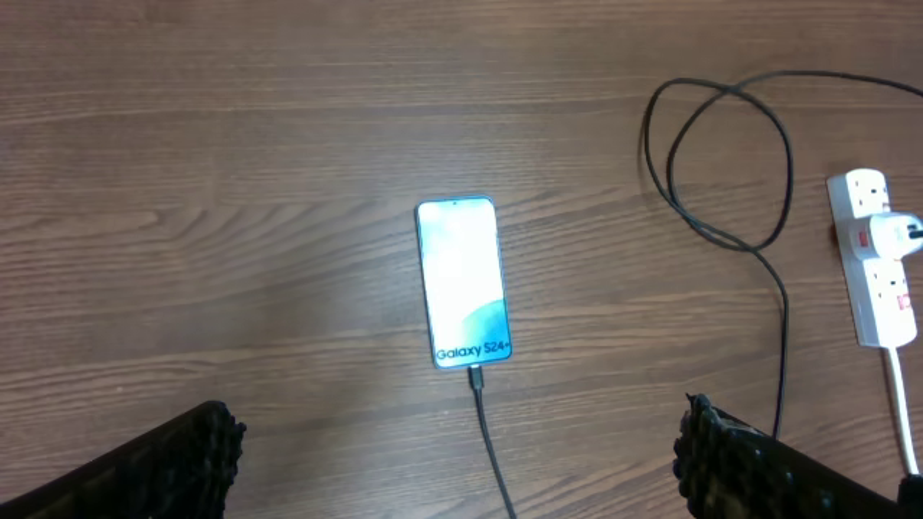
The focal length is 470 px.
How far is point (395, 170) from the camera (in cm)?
44.8
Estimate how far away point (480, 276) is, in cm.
44.7
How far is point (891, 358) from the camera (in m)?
0.540
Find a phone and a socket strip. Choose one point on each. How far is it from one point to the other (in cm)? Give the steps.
Phone: pixel (456, 221), depth ≈ 44.7 cm
Socket strip: pixel (876, 280), depth ≈ 53.2 cm
Gap in the image plane ≈ 48.4 cm
Depth gap = 53.2 - 44.7 = 8.5 cm
Distance = √(gap in the image plane² + depth gap²) = √(48.4² + 8.5²) = 49.1 cm
